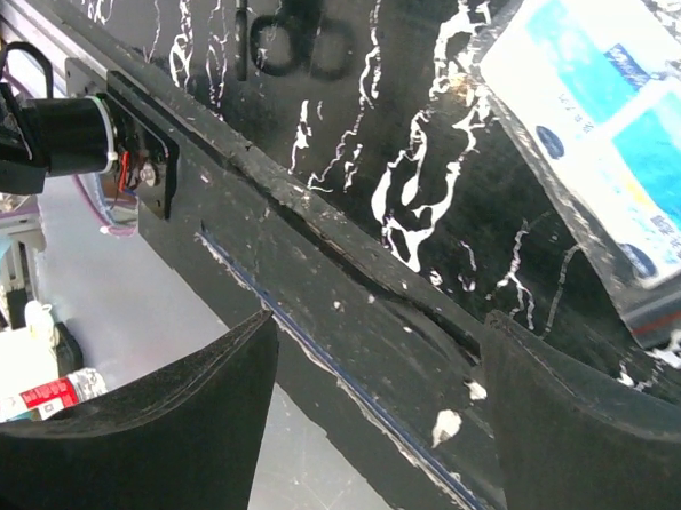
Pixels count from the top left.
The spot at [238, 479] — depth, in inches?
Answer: 4.4 inches
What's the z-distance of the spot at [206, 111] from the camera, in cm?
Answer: 34.9 centimeters
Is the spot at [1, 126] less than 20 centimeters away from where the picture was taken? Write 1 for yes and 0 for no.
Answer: 0
